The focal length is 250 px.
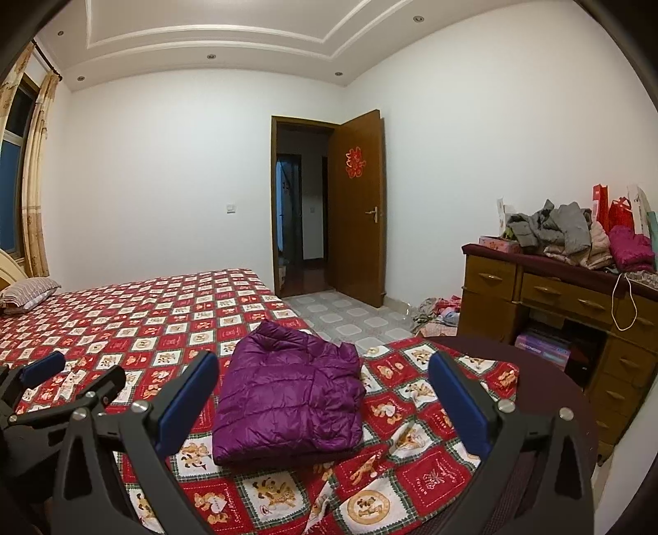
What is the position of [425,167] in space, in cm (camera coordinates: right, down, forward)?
(76.8, -86.2, 166.2)

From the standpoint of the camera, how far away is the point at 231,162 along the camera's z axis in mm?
2177

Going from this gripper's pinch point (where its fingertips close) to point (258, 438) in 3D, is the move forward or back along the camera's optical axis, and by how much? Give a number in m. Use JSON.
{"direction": "forward", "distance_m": 0.125}

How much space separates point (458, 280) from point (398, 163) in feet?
3.536

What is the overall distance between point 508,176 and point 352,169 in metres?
1.627

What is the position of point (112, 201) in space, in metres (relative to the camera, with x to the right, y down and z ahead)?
(-2.025, -0.779, 1.717)

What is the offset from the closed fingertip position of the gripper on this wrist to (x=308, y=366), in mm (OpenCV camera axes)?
(-25, 99, 267)

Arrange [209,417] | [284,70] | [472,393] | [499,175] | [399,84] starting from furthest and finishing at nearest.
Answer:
[284,70]
[399,84]
[499,175]
[209,417]
[472,393]

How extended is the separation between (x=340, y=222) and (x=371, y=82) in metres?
1.601

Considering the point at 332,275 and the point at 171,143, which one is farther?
the point at 332,275

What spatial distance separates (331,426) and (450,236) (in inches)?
64.43

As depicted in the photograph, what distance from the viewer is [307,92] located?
2263mm

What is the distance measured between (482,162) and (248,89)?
91.69 inches

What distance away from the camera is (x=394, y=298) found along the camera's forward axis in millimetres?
2246

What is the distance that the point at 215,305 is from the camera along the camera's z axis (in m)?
0.878

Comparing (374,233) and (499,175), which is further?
(374,233)

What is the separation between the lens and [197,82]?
1760 millimetres

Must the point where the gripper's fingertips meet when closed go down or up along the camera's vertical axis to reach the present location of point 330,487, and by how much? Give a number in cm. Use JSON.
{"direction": "down", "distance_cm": 20.2}

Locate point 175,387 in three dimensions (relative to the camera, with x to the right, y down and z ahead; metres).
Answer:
(-0.055, 0.039, 0.078)

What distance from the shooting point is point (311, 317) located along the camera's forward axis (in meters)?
2.210

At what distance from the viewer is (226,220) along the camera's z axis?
2.292m

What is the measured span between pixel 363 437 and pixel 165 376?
0.419m

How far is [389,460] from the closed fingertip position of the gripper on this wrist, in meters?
0.248

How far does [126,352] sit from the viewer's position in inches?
20.15

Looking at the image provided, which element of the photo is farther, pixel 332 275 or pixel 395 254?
pixel 332 275

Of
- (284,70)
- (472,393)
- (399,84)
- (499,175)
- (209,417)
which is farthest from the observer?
(284,70)

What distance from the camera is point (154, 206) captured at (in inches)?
76.27
